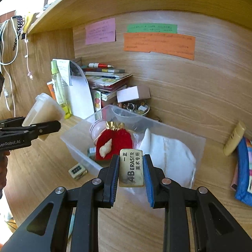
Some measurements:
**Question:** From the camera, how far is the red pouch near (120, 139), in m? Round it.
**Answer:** 0.25 meters

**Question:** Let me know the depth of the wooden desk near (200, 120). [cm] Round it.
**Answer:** 30 centimeters

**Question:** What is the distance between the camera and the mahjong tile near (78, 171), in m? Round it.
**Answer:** 0.23 meters

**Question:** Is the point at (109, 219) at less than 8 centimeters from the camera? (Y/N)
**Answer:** N

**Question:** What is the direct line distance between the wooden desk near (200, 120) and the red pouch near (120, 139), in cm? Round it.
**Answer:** 24 centimeters

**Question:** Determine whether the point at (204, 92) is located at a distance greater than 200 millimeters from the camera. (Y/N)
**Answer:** Y

